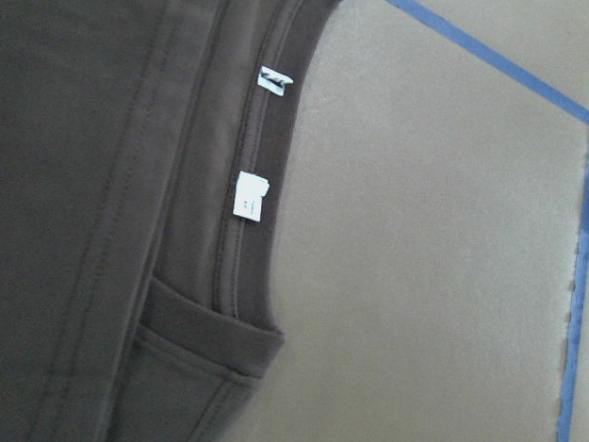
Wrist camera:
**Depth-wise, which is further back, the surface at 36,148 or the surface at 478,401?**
The surface at 478,401

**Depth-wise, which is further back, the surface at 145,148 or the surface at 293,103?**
The surface at 293,103

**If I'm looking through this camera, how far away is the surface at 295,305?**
~18.7 cm

